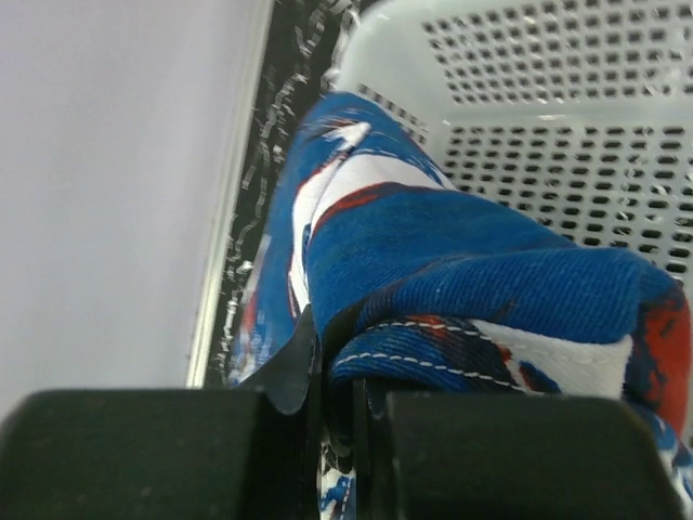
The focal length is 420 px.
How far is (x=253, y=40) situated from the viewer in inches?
20.14

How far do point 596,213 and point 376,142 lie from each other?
196mm

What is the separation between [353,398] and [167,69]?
1.726 ft

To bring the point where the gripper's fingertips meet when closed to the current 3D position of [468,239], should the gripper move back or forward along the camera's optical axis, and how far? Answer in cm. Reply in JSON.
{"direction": "back", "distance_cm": 2.6}

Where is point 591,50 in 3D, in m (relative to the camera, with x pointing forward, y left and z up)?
(0.249, -0.145, 0.127)

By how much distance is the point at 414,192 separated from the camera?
140 mm

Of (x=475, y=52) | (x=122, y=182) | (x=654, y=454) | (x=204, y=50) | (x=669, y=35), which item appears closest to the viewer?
(x=654, y=454)

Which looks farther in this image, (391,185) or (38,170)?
(38,170)

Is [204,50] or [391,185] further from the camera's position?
[204,50]

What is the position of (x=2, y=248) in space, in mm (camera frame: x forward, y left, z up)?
(386, 319, 14)

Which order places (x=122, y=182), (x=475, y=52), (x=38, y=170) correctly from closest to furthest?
1. (x=475, y=52)
2. (x=38, y=170)
3. (x=122, y=182)

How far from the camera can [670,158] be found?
26.5 cm

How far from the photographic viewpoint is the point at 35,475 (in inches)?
1.19

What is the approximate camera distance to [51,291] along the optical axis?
423mm

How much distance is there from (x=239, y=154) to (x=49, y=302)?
254 mm

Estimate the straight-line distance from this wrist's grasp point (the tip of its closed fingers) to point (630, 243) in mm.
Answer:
221

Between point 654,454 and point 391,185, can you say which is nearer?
point 654,454

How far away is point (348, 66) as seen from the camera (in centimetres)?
28.7

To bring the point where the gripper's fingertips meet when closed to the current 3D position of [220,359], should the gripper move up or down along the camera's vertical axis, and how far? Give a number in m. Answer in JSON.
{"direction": "down", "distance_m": 0.087}

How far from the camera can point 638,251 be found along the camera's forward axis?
0.874ft

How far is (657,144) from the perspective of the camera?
26.8cm

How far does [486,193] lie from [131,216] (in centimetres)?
38.8

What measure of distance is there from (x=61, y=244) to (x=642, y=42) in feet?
1.660

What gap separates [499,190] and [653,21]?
13.1cm

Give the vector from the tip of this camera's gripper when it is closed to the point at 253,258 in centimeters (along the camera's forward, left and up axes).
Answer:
(31.0, 10.0, 2.5)

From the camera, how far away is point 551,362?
0.257 ft

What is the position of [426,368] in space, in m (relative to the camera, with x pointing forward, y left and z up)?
(0.080, -0.015, -0.020)
